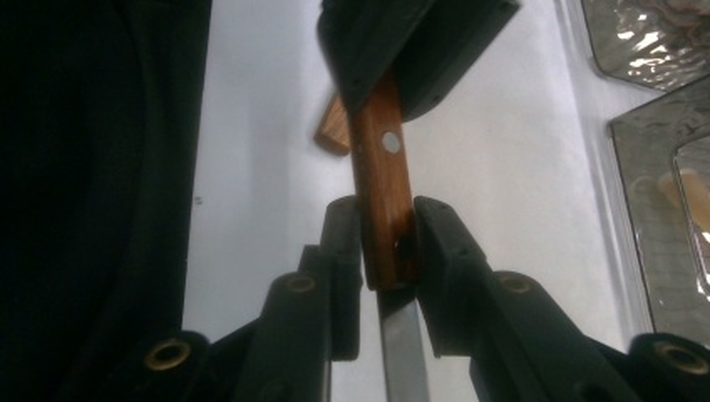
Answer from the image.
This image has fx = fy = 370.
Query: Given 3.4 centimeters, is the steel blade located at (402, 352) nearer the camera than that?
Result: No
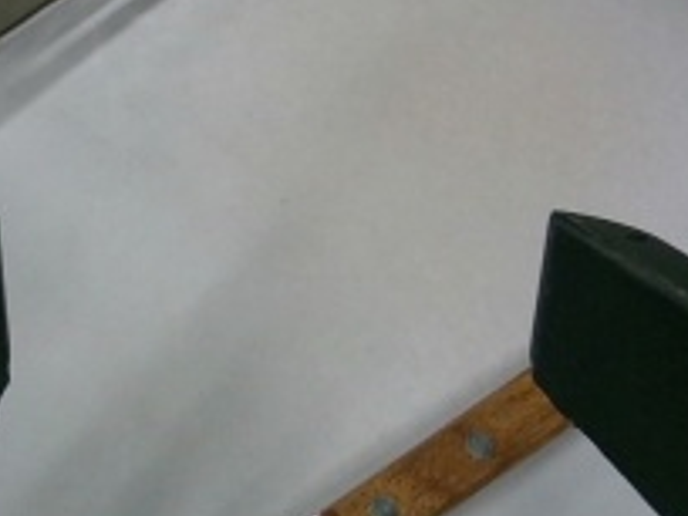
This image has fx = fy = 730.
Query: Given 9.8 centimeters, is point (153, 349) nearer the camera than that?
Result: No
